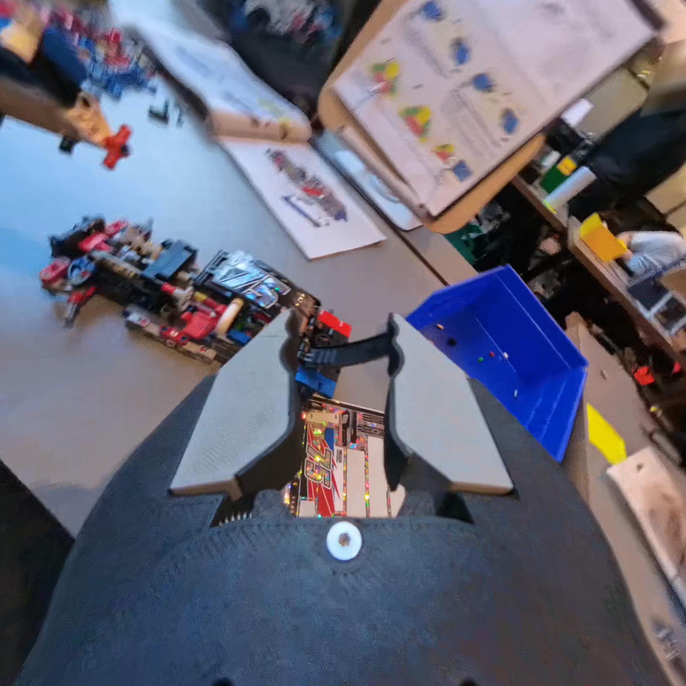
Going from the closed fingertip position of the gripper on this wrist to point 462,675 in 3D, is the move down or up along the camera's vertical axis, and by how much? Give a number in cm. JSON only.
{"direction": "down", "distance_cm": 5.7}

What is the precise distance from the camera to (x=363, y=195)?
22.85 inches

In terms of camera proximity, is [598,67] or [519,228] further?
[519,228]

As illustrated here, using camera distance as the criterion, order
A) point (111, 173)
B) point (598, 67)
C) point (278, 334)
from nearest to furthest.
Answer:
point (278, 334), point (111, 173), point (598, 67)

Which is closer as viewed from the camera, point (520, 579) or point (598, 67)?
point (520, 579)

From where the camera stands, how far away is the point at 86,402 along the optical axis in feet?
0.66

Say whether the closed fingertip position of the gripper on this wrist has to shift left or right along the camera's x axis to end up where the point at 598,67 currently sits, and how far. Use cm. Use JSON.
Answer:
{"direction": "right", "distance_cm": 40.6}

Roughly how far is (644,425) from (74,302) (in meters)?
0.83

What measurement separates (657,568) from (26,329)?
25.12 inches

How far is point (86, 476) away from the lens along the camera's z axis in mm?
184

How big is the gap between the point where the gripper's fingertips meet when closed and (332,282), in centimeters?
25.8

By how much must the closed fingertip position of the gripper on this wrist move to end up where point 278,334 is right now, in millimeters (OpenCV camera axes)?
(-25, 11, -39)

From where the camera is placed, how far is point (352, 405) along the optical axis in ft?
1.04

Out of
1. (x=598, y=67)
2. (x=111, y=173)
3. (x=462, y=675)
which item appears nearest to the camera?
(x=462, y=675)

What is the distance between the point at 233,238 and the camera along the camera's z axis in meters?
0.35

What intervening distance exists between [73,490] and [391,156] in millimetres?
584

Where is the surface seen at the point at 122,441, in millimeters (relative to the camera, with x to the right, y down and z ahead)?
(-155, 69, 202)

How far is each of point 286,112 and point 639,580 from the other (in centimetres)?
80.2

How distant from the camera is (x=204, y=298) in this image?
0.23m

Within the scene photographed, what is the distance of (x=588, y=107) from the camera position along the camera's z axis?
10.369ft

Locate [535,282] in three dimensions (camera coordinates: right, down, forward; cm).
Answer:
(165.0, -51.6, 246.8)

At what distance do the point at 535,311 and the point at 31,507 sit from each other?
0.63 meters

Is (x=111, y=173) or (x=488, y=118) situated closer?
(x=111, y=173)

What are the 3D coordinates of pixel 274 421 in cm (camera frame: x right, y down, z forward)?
(-1.8, 2.1, 7.7)

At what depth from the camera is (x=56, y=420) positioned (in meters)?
0.19

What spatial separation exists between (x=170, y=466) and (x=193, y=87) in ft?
1.80

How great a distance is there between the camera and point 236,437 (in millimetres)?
72
